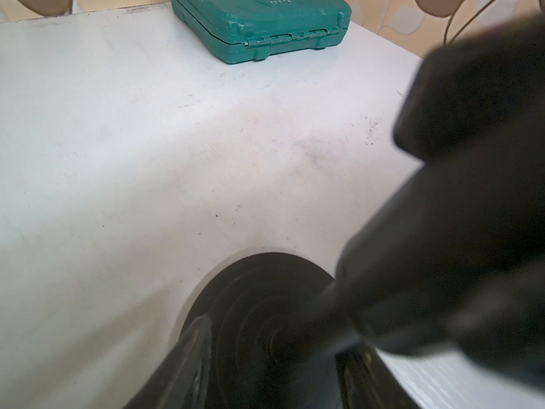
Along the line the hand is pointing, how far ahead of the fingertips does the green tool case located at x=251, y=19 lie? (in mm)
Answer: 297
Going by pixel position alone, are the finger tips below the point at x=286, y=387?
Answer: no
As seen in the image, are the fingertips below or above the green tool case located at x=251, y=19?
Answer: below
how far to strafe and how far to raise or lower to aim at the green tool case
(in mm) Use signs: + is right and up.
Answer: [-27, +136]
